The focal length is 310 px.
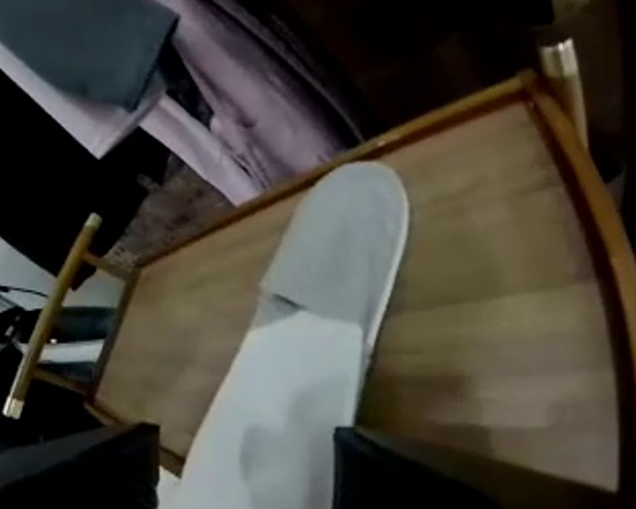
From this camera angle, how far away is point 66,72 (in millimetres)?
220

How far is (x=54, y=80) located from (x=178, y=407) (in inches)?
14.60

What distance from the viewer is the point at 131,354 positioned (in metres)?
0.38

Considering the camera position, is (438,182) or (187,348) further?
(187,348)

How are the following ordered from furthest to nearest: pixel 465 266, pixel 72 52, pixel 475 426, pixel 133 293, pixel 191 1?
1. pixel 133 293
2. pixel 191 1
3. pixel 72 52
4. pixel 465 266
5. pixel 475 426

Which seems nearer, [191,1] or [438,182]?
[438,182]

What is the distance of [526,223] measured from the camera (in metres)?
0.16

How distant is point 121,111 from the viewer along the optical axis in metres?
0.29

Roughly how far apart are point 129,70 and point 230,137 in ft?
0.68

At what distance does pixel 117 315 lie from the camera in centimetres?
46.4

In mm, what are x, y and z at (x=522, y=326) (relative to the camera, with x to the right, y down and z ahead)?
(101, 33, 142)

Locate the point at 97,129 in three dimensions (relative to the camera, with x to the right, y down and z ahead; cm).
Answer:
(-24.8, -15.2, 28.9)

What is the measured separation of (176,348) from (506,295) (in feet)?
1.04

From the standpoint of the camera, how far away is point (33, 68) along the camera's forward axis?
209 millimetres

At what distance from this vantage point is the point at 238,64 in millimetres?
324

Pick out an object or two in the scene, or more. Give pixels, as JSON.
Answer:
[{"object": "slipper", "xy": [301, 350]}]

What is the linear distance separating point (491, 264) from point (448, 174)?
0.236 feet

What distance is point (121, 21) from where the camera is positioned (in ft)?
0.66
